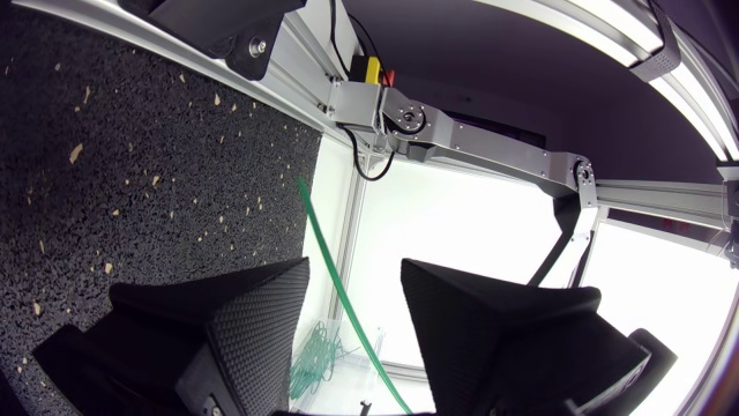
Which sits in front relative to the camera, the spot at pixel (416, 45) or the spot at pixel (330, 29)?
The closer one is the spot at pixel (330, 29).

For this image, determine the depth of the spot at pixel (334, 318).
Maybe 760 mm.

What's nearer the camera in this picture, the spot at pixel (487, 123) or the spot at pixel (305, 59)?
The closer one is the spot at pixel (305, 59).

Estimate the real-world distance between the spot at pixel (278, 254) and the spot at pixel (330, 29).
I get 335 mm.

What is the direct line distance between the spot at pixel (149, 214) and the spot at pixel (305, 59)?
Straight line: 192 mm.

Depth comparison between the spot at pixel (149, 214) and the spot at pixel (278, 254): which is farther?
I'd go with the spot at pixel (278, 254).

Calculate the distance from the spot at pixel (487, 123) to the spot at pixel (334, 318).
Close to 2525 mm.

